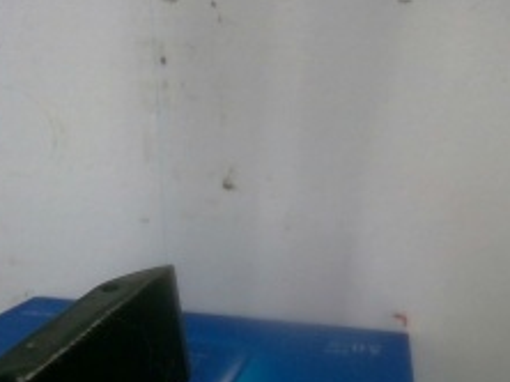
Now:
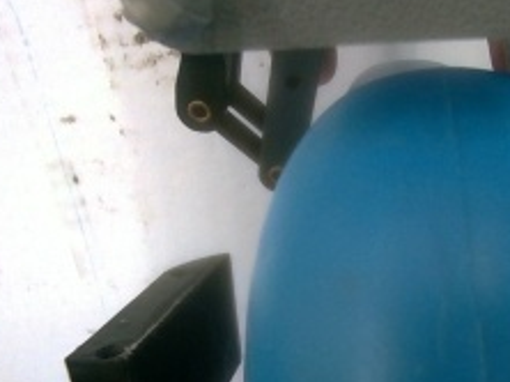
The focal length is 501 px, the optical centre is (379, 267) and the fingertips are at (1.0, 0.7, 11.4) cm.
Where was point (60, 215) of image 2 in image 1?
[139, 94]
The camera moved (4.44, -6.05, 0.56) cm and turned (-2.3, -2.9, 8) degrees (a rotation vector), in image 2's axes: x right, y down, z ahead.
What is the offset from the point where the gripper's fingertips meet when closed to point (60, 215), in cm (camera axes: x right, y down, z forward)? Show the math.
In image 1: (139, 94)
Lens distortion: small
With the camera's turn undone = (139, 94) rotated by (2.3, 2.9, -8) degrees = (144, 109)
Parallax in y = 109 - 215 = -106 px
Pixels from centre = 109 - 267 = -158 px
Depth = (focal length * move down - pixels from centre * move ahead) / parallax = (501 * (-6.05) - (-158) * 0.56) / (-106) = (-3031.05 - (-88.48)) / (-106) = -2942.57 / (-106) = 27.8 cm
Right of the camera ~ -17.9 cm
Down from the camera ~ -2.9 cm
From the fingertips = (right, down, depth) - fingertips = (-17.9, -2.9, 27.8) - (1.0, 0.7, 11.4) = (-18.9, -3.6, 16.4) cm
Would the fingertips close on that exact spot? no
